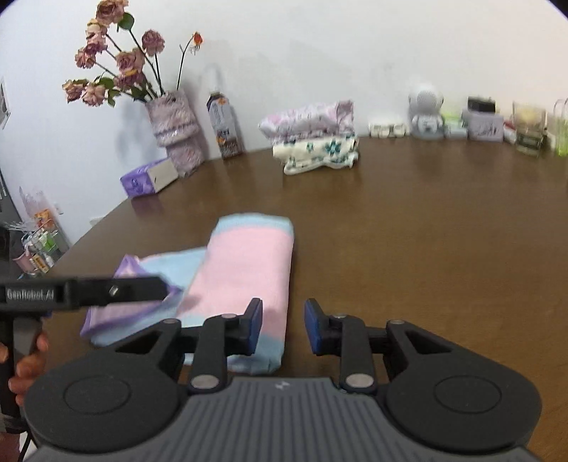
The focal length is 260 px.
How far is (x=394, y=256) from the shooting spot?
24.6 centimetres

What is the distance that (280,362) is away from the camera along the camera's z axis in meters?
0.164

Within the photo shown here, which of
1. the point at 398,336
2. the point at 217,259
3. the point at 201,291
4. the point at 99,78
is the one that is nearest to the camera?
the point at 398,336

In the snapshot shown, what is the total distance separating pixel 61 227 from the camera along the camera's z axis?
54.81 inches

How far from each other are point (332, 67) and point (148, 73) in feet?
1.737

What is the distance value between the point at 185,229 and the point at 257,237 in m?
0.203

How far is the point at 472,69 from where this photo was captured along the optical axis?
43.9cm

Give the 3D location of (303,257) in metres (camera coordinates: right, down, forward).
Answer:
(0.021, 0.018, 0.279)

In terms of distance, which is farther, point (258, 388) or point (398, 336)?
point (398, 336)

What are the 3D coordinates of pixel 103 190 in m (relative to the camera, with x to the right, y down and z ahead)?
(-0.869, -0.240, 1.050)

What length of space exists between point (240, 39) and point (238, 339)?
758 mm

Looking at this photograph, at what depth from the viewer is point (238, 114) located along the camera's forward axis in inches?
27.66

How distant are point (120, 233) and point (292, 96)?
1.774 ft

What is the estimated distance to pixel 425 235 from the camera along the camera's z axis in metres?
0.258

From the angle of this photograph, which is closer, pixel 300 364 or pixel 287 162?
pixel 300 364

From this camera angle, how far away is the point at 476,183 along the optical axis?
0.320 meters

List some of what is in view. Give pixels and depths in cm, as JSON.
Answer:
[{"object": "garment", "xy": [244, 269], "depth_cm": 22.5}]

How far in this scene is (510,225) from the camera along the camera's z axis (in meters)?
0.228
